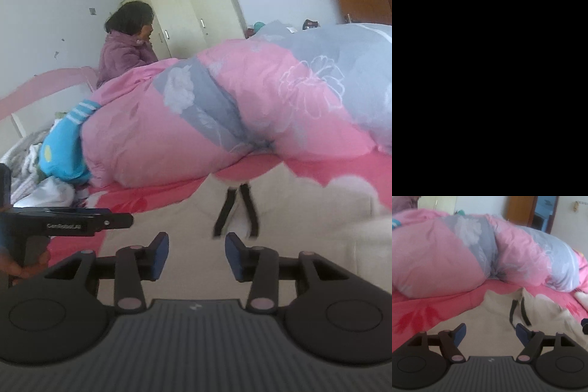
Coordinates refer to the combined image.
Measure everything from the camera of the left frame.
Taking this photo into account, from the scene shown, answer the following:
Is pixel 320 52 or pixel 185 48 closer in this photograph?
pixel 320 52

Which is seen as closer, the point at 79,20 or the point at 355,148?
the point at 355,148

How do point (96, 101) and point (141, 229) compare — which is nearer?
point (141, 229)

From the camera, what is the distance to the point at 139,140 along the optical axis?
490mm

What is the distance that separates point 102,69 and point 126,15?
1.001ft

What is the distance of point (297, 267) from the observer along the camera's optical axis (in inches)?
3.21

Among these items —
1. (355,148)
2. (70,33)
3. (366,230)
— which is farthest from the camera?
(70,33)

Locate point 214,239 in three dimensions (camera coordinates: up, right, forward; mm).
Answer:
(-62, 27, 322)

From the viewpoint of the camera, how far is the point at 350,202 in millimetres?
283

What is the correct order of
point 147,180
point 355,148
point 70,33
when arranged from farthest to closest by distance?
point 70,33 → point 147,180 → point 355,148

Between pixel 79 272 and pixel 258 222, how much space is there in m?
0.284

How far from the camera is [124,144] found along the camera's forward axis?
0.501 metres

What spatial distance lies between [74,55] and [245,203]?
5.747 ft

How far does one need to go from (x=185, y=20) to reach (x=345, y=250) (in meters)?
2.176

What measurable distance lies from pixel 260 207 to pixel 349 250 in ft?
0.505

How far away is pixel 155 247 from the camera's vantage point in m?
0.098

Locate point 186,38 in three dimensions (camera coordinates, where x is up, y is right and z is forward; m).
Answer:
(1.438, -0.091, 1.713)

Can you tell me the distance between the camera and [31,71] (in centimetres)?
101.6

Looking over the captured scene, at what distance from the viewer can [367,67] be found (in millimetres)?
231

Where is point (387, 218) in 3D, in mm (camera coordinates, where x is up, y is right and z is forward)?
(-33, 260, 223)

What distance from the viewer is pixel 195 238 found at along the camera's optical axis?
33.9 centimetres

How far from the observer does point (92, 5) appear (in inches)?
53.11

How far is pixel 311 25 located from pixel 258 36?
5.954 feet
